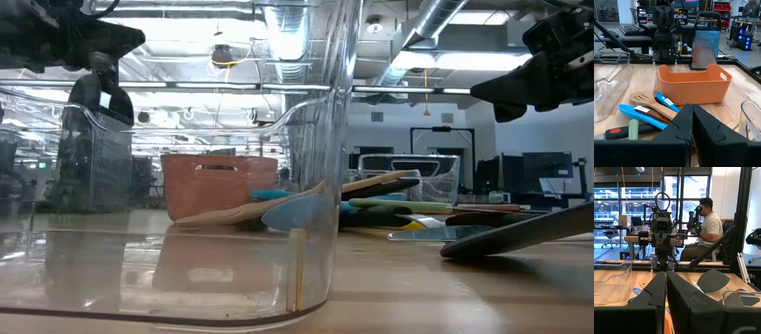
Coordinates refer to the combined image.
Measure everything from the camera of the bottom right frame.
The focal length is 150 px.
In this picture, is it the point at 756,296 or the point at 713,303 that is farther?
the point at 756,296

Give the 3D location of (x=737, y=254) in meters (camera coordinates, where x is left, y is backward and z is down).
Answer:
(-0.290, -0.787, 0.017)

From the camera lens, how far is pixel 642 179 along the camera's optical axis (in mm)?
4271

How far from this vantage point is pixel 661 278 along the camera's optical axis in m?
0.089

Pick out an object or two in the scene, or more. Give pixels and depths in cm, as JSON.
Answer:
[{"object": "person", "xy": [705, 222], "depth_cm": 223.4}]

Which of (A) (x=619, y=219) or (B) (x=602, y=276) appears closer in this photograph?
(B) (x=602, y=276)

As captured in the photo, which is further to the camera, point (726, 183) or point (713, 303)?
point (726, 183)

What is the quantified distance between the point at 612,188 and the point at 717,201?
311.5 cm

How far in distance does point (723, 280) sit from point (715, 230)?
1683 mm

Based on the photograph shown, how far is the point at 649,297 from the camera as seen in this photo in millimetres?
66

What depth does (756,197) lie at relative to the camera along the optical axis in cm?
415.3

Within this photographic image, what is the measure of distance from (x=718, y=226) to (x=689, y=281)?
165.5 centimetres

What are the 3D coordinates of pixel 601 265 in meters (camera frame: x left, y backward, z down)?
(0.402, -0.740, 0.077)

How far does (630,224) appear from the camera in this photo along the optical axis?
3503mm

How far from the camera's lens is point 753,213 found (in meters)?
4.212

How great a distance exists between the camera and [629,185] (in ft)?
14.084

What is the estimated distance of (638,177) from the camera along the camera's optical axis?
13.971ft

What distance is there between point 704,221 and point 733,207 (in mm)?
2815
